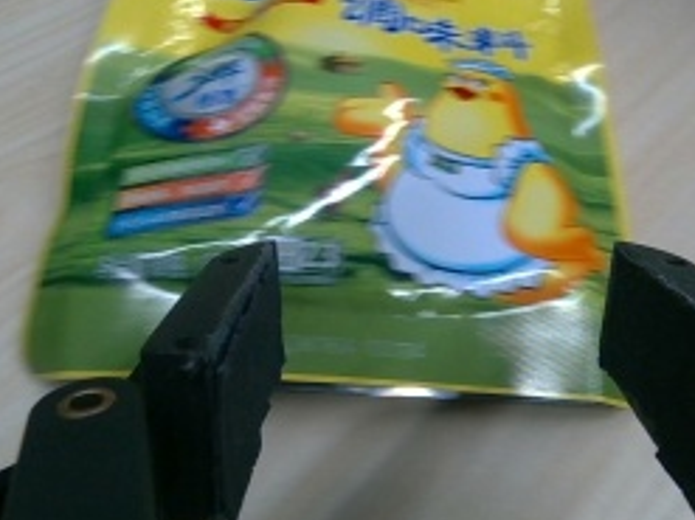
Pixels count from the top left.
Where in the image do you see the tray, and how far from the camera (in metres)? I don't see the tray anywhere in the frame.
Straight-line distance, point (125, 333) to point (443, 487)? I'd say 0.079m.
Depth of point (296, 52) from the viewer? It's roughly 0.166m from the lens.
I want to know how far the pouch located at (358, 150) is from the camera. Around 0.151m.
